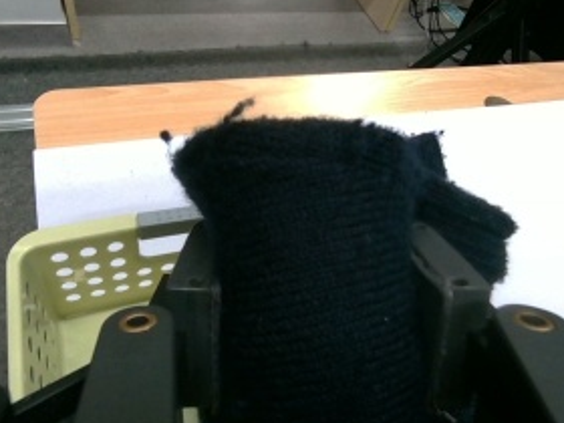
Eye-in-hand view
Question: Please report the distance between the lens and point <395, 317>. [cm] Leave out the unit.
Answer: 8.0

Question: How far does point <395, 317> sit from point <544, 254> (cm)? Leave out the unit.
Answer: 40.8

Question: Report the point-to-point distance between point <355, 97> and point <299, 81>. [cm] Leave out the unit.
Answer: 6.9

Question: Camera distance of point <355, 97> (cm)? Leave out the unit.
Answer: 52.2

